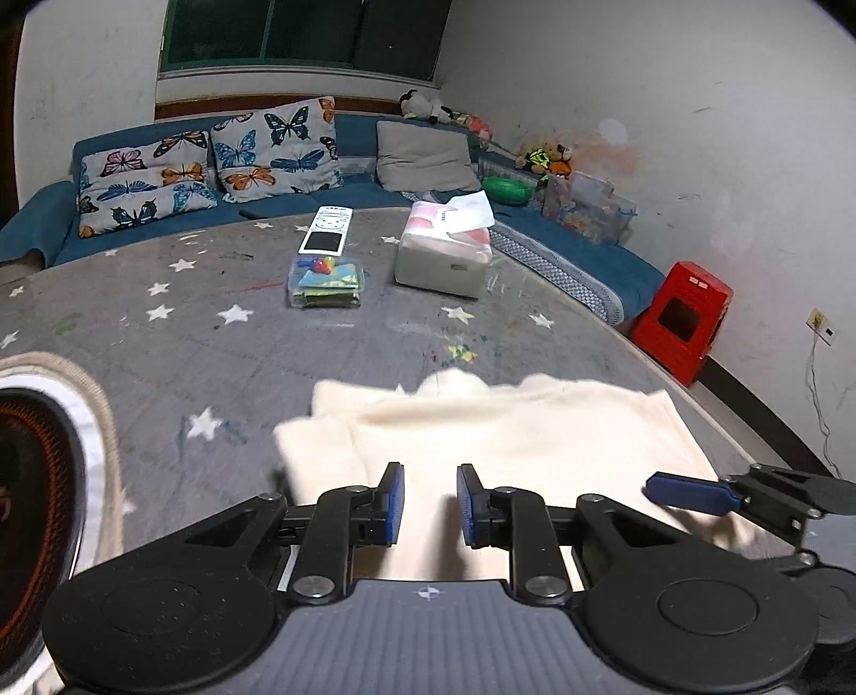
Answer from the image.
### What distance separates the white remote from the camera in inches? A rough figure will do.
17 in

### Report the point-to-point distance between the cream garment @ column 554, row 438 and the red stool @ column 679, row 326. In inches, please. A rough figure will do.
63 in

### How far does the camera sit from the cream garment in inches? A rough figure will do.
9 in

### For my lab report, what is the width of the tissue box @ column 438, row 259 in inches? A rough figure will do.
3 in

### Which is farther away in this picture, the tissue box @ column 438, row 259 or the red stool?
the red stool

